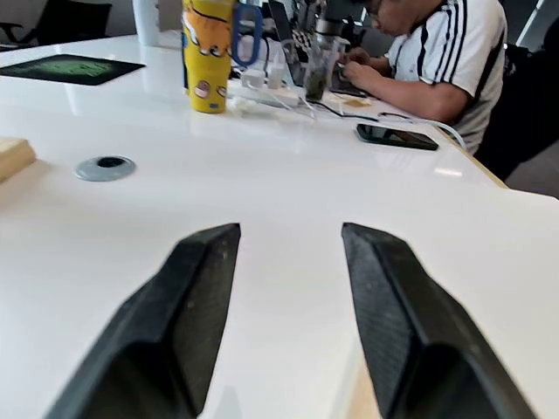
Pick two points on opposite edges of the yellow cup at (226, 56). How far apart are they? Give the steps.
Real span: about 13.4 cm
Endpoints: (183, 56), (257, 56)
Span in the image = 257 - 183 = 74 px
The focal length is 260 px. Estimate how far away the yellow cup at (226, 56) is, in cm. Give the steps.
Distance from the camera = focal length * real span / span in the image = 260 * 13.4 / 74 = 47.1 cm
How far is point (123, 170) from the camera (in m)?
0.303
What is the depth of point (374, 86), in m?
0.843
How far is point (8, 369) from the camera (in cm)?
13.5
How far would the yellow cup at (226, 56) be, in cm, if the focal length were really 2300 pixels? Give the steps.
Distance from the camera = focal length * real span / span in the image = 2300 * 13.4 / 74 = 416.5 cm
